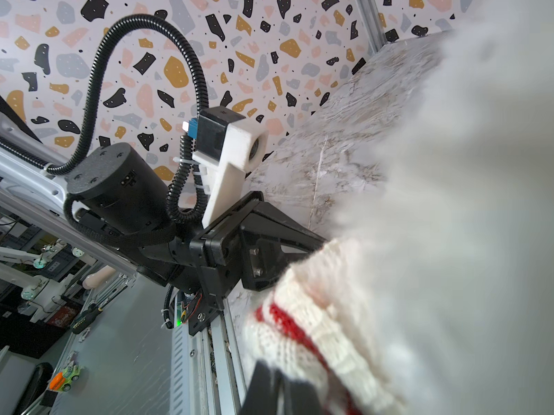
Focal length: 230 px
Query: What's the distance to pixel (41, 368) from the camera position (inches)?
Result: 41.3
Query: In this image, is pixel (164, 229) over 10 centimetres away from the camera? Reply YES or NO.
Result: YES.
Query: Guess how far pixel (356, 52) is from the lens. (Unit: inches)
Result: 28.5
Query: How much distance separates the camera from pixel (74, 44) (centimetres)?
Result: 52.7
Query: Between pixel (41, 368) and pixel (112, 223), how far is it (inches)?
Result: 54.8
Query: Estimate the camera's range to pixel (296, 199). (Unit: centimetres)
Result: 47.3
